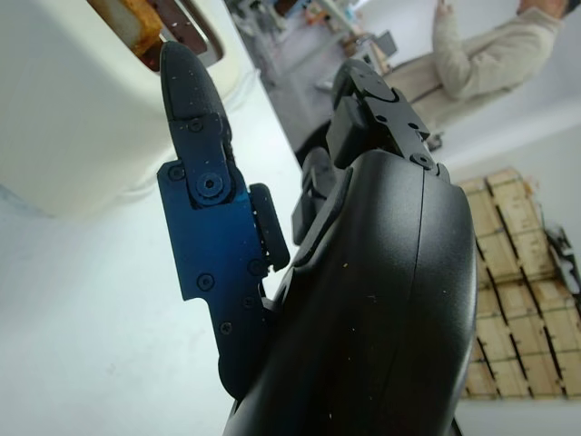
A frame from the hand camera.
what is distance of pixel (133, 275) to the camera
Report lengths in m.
The camera is 0.247 m from pixel (133, 275).

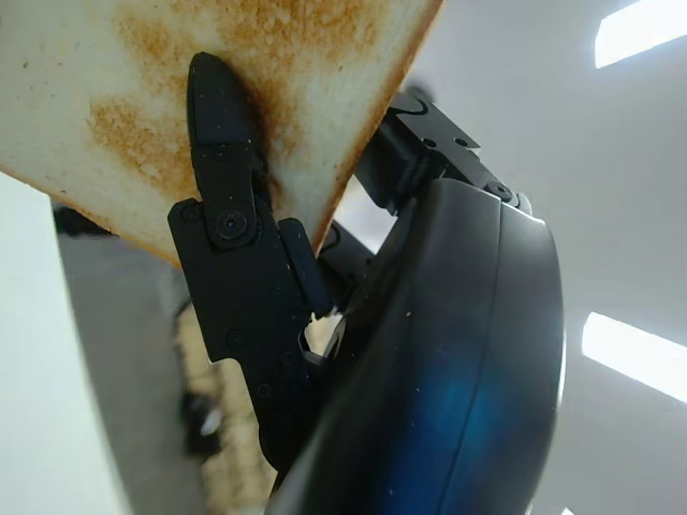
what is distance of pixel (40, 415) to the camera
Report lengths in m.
The camera is 0.353 m from pixel (40, 415).

